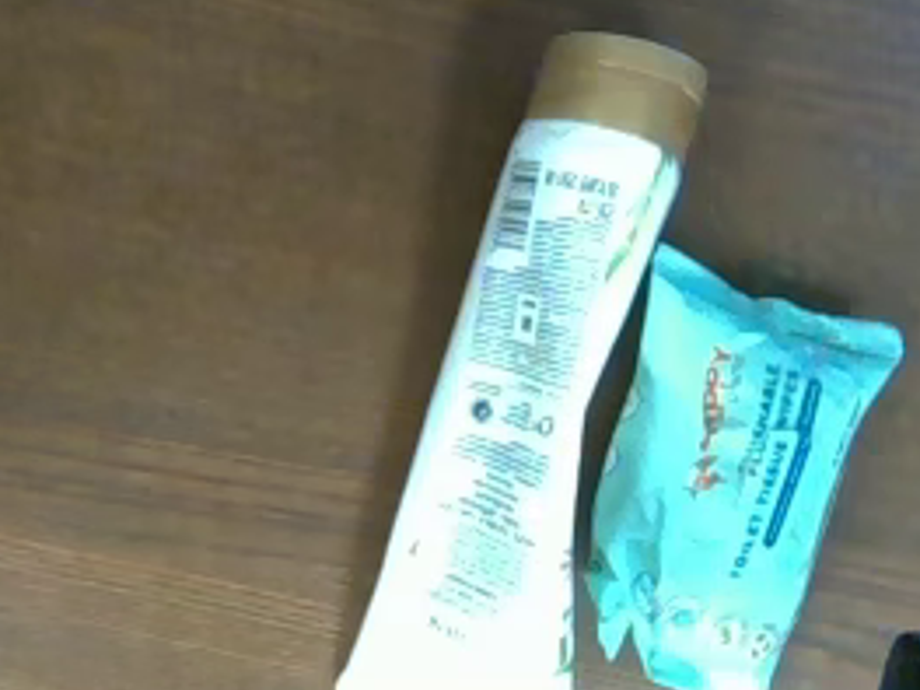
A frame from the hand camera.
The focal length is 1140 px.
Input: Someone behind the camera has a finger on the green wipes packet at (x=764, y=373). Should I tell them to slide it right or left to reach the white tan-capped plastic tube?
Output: Left.
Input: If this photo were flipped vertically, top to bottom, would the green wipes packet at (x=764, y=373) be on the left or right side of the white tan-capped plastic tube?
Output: Right.
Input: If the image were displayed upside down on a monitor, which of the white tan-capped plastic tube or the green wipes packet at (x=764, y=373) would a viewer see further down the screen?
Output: The green wipes packet.
